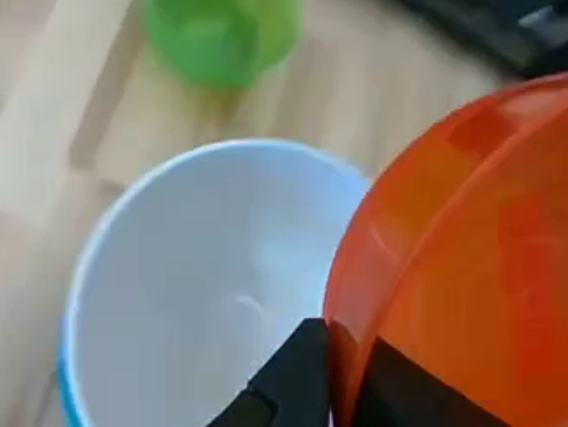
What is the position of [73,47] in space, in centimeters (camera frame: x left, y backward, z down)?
(14.5, -38.9, -11.3)

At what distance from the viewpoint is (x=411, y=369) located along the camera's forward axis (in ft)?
0.27

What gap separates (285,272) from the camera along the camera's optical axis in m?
0.27

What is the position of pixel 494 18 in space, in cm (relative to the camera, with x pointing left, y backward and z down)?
(-21.4, -57.9, -19.7)

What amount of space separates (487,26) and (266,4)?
24.3 cm

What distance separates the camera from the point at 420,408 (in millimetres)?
68

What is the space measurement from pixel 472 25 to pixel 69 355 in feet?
1.70

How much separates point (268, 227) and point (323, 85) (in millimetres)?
254

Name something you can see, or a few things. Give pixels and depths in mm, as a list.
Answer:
- white bowl (199, 303): 259 mm

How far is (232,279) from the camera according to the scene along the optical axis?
26.6 centimetres

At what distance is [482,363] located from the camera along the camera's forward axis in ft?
0.45

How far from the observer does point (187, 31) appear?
432 millimetres

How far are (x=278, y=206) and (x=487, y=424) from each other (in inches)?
7.46

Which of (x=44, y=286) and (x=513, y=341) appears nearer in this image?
(x=513, y=341)

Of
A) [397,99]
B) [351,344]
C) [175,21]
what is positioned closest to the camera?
[351,344]

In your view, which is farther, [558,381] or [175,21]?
[175,21]

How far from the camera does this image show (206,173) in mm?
222

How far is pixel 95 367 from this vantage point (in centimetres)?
18.9
